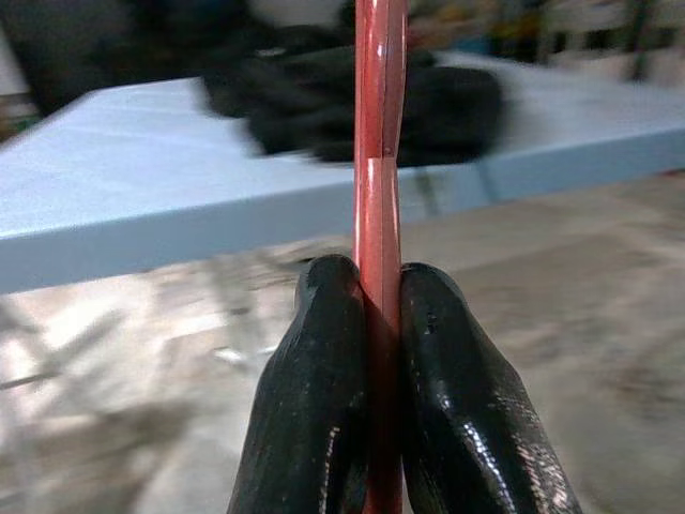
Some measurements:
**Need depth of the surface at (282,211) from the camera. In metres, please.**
The camera is 0.338 m from the surface at (282,211).

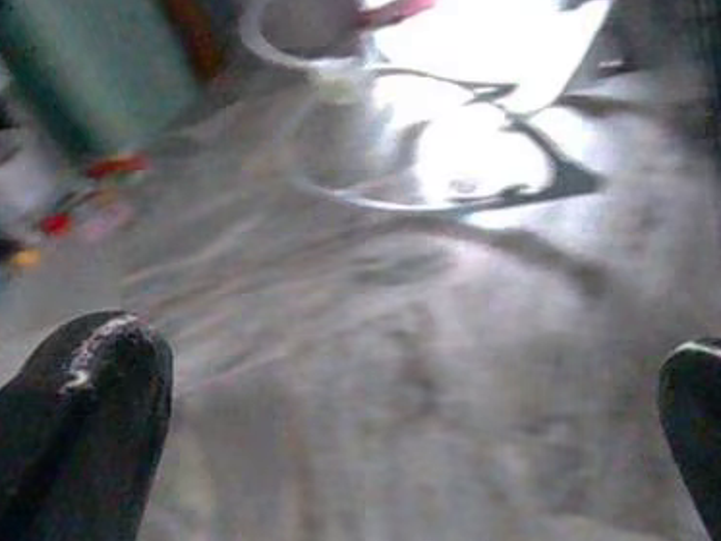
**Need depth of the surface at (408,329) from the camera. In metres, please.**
The camera is 1.176 m from the surface at (408,329).

